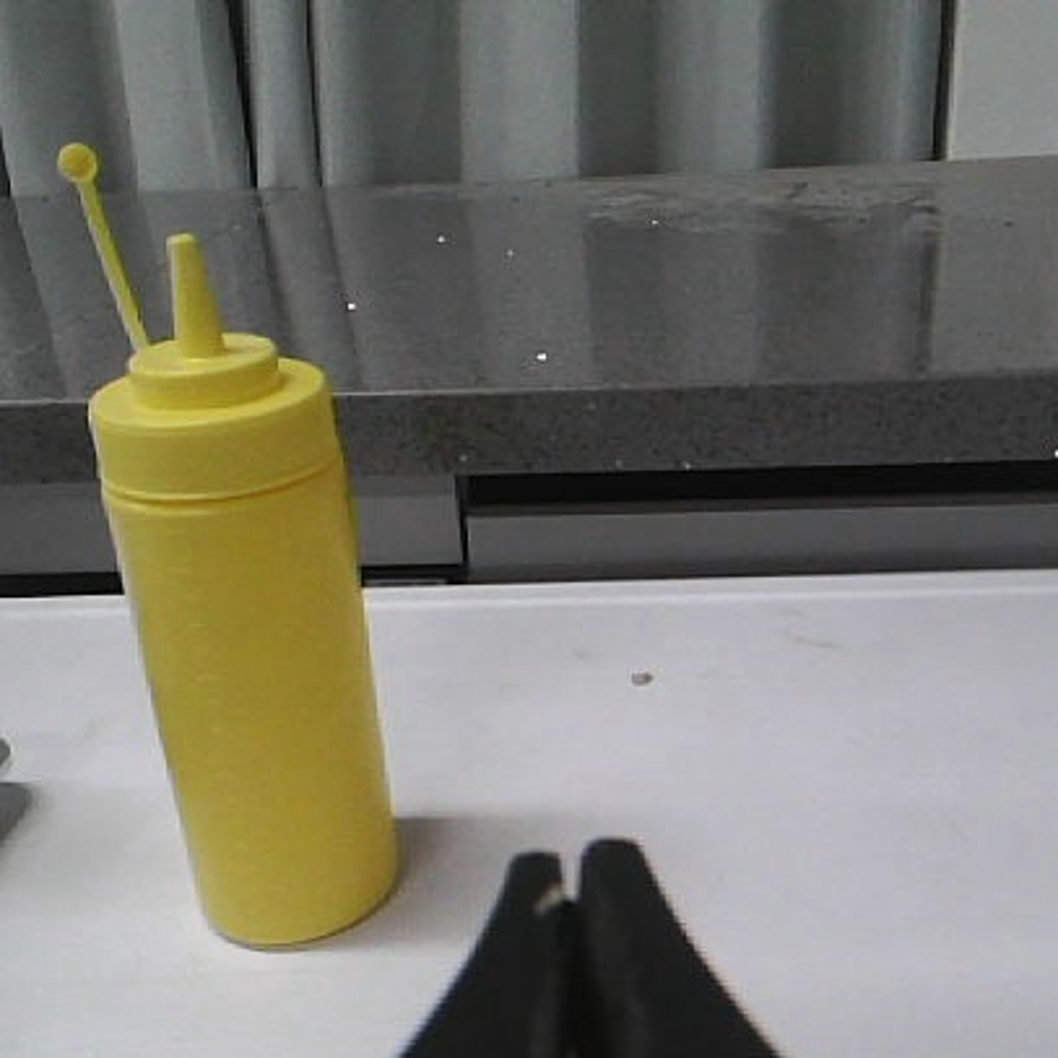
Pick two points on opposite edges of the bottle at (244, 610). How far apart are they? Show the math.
Physical span ≈ 20.2 cm
Endpoints: (183, 234), (298, 942)
Span in the image = √((298 − 183)² + (942 − 234)²) = 717 px
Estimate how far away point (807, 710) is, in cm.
48.9
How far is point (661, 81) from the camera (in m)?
1.133
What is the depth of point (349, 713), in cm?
36.3
